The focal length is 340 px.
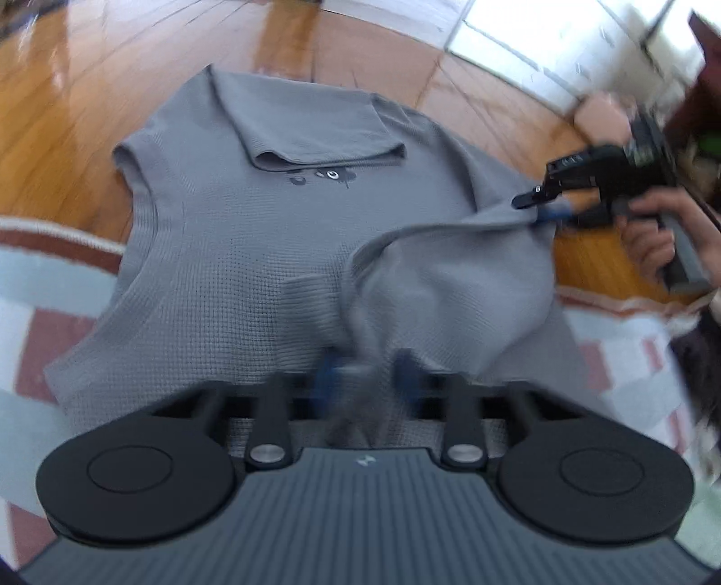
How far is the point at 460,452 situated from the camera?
65 millimetres

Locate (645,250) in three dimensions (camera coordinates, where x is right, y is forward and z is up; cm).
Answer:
(25.5, 22.2, 4.6)

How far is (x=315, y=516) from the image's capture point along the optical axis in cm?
4.9

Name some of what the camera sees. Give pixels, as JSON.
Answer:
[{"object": "grey shirt", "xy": [253, 252]}]

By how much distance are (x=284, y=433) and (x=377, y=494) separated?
27 millimetres

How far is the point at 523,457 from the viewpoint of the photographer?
0.060 m

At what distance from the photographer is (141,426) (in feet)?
0.212

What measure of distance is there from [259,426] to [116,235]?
0.191 meters

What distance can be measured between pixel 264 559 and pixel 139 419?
5.1cm

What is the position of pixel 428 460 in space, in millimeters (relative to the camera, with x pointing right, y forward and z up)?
(13, 63, -33)

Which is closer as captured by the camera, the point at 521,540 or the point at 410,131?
the point at 521,540

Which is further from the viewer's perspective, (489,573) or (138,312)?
(138,312)

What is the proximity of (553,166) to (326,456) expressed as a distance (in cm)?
26.0

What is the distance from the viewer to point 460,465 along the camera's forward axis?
6.0cm

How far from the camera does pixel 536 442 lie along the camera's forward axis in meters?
0.064

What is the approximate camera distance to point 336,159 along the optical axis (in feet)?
0.886

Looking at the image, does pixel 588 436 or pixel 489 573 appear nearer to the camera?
pixel 489 573

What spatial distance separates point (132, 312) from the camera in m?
0.146
